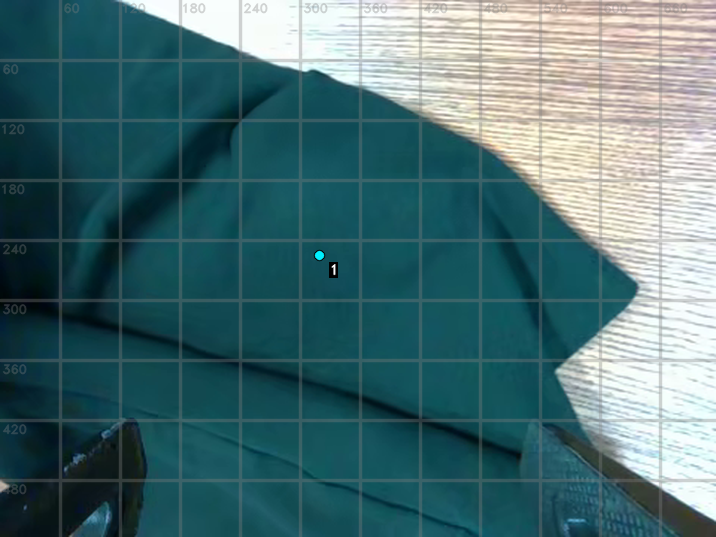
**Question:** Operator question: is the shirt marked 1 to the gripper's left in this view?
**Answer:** yes

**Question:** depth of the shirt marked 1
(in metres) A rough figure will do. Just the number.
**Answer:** 0.22

